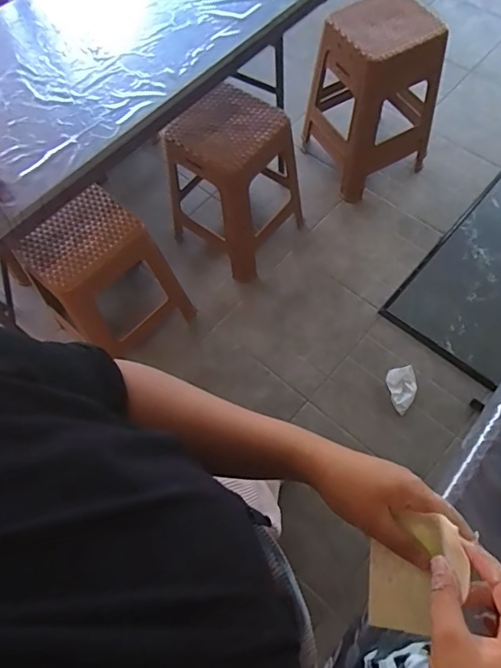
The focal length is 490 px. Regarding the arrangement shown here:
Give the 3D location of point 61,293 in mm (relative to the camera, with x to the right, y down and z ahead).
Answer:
(-469, -100, 1207)

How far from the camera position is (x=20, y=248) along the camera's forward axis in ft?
4.087

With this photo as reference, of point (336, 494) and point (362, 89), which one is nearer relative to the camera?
point (336, 494)

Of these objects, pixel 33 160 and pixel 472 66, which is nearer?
pixel 33 160

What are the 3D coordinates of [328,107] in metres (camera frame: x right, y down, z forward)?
(0.306, -0.884, 1.899)

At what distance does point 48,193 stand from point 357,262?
1091 millimetres

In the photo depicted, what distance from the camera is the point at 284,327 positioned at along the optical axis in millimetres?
1628

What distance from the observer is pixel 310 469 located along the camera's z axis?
391 millimetres

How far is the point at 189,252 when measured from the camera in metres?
1.901

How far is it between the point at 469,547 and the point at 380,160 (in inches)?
64.31

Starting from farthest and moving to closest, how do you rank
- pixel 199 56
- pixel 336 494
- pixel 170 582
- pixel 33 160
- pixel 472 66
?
1. pixel 472 66
2. pixel 199 56
3. pixel 33 160
4. pixel 336 494
5. pixel 170 582

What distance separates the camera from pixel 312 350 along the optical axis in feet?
5.133

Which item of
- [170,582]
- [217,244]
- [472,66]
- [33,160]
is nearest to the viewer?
[170,582]

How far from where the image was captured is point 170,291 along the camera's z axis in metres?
1.467

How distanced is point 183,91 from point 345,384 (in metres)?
0.937

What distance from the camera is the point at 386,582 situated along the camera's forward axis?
1.303 ft

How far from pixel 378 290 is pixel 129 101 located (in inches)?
38.82

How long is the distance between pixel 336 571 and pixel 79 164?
1191 mm

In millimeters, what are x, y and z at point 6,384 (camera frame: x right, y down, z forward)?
(-130, 27, 259)

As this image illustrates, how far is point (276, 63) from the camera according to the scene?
4.756 ft

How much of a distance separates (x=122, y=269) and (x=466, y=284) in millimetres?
1132

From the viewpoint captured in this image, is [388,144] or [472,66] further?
[472,66]

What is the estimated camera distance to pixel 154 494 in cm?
26.6
